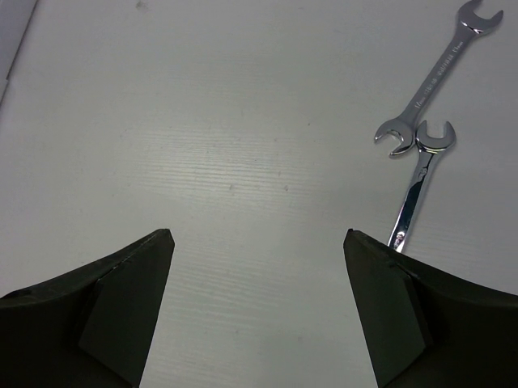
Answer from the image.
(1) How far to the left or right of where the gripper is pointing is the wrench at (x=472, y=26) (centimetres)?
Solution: 20.1 cm right
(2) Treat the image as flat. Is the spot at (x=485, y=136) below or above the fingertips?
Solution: Above
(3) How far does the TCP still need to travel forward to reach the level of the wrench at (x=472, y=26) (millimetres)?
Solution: Around 232 mm
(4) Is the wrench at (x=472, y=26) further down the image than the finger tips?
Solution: No
